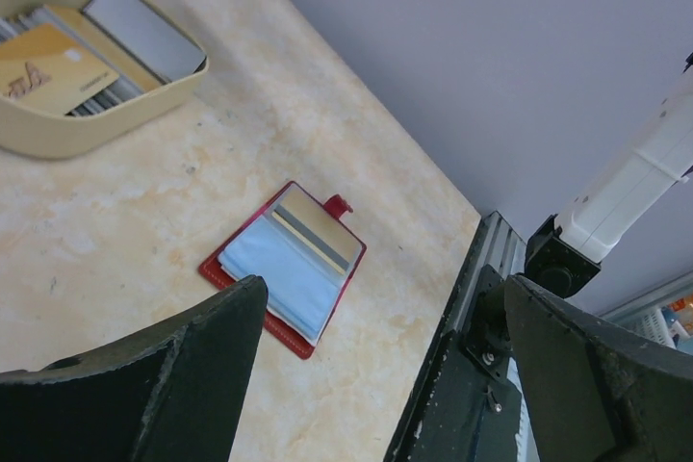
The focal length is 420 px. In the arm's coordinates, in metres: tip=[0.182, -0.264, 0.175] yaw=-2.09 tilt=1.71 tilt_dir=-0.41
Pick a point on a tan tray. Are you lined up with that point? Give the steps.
Tan tray: pixel (38, 134)
Spot straight below the gripper: (206, 442)
Error right in the image ≈ -0.160 m
Error up in the image ≈ 0.116 m
Image right, in the arm's axes = (cos(yaw), sin(yaw)) = (cos(-2.09), sin(-2.09)) = (-0.496, -0.868)
Image up, in the arm's axes = (-sin(yaw), cos(yaw)) = (0.868, -0.496)
Move = error right * image right + error up * image up = -0.160 * (-0.496, -0.868) + 0.116 * (0.868, -0.496) = (0.180, 0.081) m
Target = tip + move = (0.182, -0.264) + (0.180, 0.081) = (0.362, -0.183) m
Length of the move = sqrt(0.180^2 + 0.081^2) = 0.197 m
Lined up (within 0.02 m)? 0.197 >= 0.02, so no
